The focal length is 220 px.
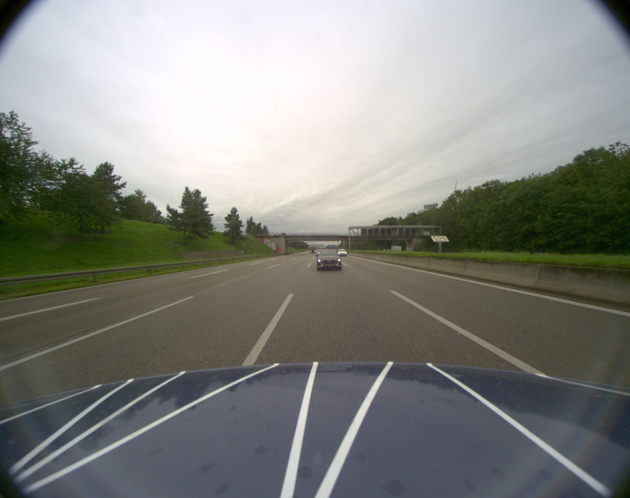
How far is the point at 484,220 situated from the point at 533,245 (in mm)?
11399

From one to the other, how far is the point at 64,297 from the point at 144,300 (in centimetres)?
433

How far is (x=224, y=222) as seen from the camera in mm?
69951

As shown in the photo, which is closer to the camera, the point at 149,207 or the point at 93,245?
the point at 93,245

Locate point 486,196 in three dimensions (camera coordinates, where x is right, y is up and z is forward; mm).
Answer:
(41515, 13458, 53900)

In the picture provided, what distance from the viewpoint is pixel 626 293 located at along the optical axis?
500 cm

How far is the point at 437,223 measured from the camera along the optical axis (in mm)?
64358

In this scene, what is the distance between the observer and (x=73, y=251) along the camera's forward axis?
22.3m

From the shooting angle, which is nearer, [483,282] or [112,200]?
[483,282]

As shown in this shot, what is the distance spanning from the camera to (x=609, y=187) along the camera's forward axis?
28.0 metres

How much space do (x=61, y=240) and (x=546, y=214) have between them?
64.1 meters

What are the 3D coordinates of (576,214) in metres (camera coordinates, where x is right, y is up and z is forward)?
(38.23, 5.39, 32.53)

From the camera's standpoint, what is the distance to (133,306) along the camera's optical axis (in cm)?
723

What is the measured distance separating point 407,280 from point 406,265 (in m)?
7.20

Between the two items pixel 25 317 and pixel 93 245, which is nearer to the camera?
pixel 25 317

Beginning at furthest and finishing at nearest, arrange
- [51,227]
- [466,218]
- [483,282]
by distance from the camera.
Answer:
[466,218]
[51,227]
[483,282]

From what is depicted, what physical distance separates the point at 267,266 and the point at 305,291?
51.6 feet

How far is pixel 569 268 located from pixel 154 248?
138ft

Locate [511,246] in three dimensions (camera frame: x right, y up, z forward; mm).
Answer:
(38768, 1042, 44005)

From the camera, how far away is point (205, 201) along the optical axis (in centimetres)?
4938

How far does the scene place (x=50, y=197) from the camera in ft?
70.6

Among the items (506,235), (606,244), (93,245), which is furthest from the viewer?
(506,235)

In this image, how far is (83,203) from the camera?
76.1 ft
